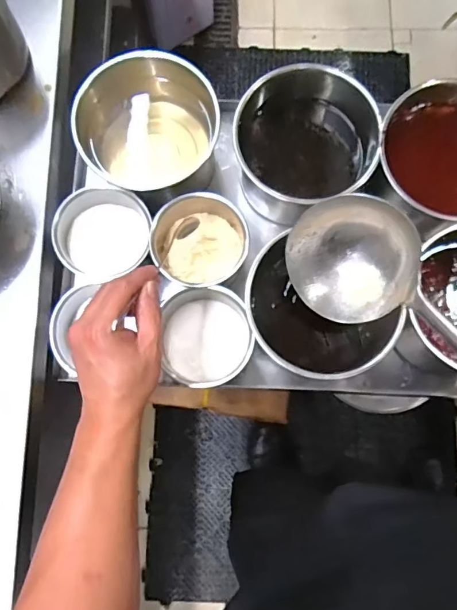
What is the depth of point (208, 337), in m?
0.51
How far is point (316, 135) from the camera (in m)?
0.52
